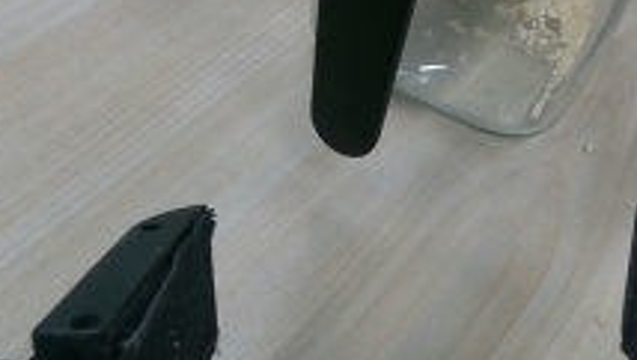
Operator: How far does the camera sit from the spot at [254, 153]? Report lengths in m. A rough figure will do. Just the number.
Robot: 0.16
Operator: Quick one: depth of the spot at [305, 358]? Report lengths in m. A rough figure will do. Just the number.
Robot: 0.13
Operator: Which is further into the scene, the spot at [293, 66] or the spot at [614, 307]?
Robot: spot at [293, 66]
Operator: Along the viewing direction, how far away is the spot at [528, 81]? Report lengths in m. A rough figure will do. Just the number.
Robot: 0.15
